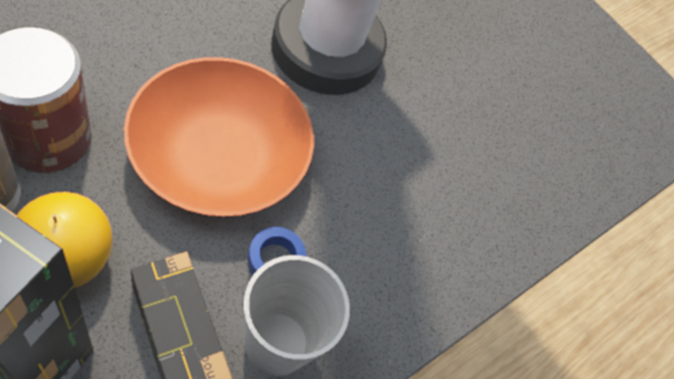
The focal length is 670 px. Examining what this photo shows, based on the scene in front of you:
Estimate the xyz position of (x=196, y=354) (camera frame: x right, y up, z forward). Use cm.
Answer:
(-10.3, -12.1, 49.3)

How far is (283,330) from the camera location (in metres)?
0.554

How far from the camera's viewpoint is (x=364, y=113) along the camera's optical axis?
0.685 meters

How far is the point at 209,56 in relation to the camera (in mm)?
675

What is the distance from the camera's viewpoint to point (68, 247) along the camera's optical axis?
1.588 feet

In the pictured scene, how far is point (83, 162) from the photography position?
1.931ft

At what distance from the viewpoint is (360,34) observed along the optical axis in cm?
64.9

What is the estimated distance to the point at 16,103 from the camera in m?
0.483

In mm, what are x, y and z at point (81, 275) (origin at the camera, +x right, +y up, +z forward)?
(-191, -64, 498)

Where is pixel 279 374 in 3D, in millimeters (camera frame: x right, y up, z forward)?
(-45, -145, 530)

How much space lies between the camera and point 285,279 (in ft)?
1.673

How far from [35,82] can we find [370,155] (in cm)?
31.3

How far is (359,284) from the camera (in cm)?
59.3
